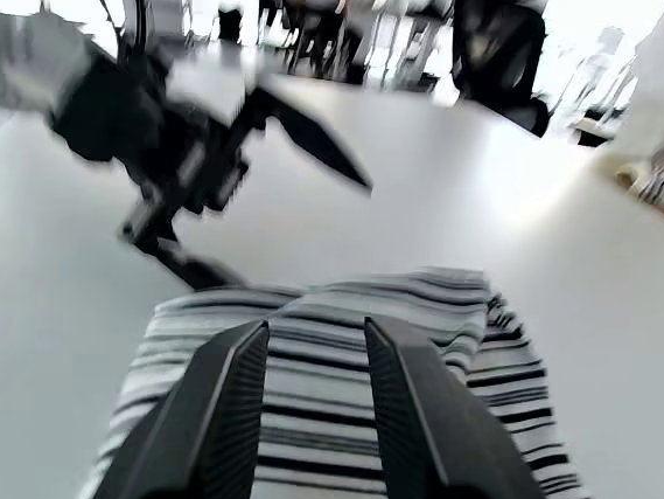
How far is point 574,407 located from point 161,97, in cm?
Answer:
Roughly 31.8 cm.
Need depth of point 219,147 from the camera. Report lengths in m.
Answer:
Roughly 0.233 m.
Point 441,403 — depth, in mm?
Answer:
Roughly 61 mm.
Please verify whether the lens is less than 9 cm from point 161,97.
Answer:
No.
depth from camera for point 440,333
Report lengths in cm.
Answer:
Roughly 21.5 cm.
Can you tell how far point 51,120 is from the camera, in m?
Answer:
Roughly 0.204 m.
